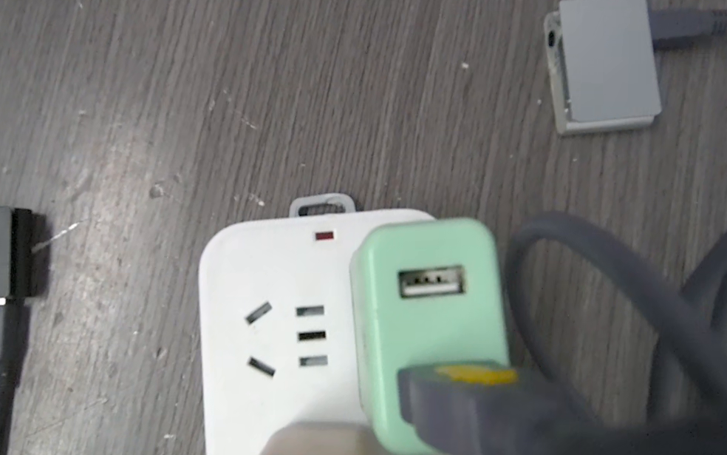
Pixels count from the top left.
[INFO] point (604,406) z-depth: 0.158 m
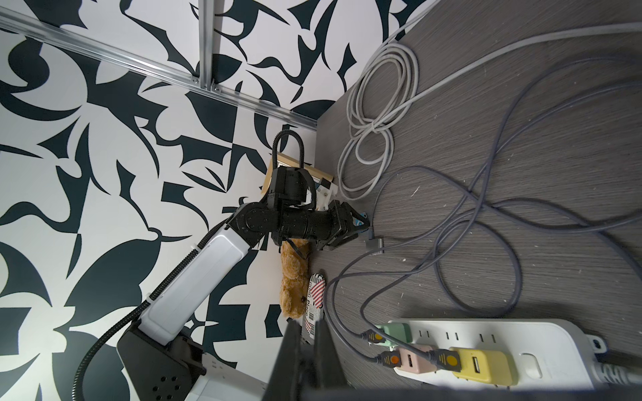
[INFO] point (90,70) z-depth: 0.612 m
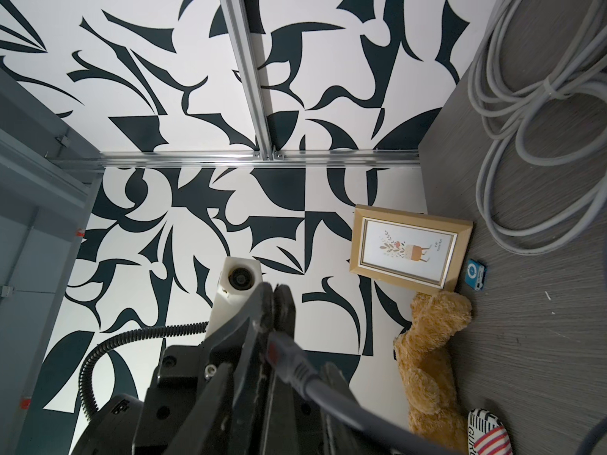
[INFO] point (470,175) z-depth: 0.458 m
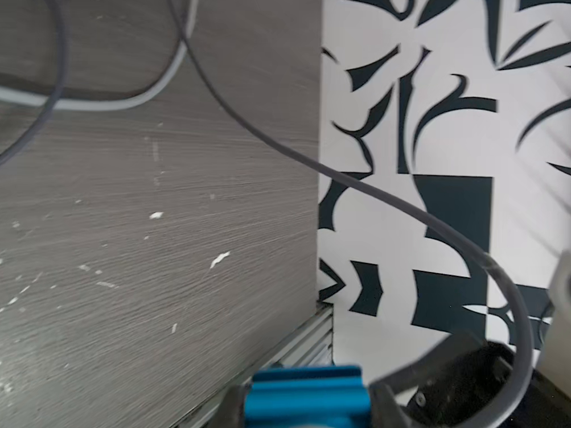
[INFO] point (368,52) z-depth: 0.710 m
